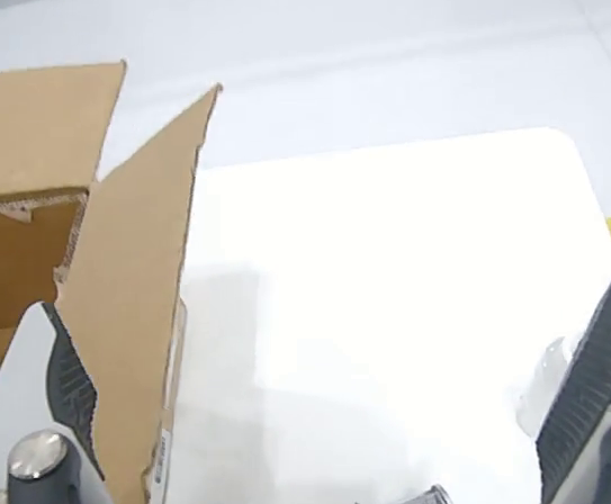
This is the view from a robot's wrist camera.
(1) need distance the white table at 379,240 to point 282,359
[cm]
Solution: I'd say 13.0 cm.
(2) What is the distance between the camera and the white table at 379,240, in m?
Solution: Maybe 0.471 m.
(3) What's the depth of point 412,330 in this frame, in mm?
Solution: Close to 422 mm.
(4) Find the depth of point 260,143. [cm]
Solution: About 145.5 cm.
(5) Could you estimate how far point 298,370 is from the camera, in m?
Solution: Estimated at 0.422 m.
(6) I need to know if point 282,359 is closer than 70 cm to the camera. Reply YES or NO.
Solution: YES.
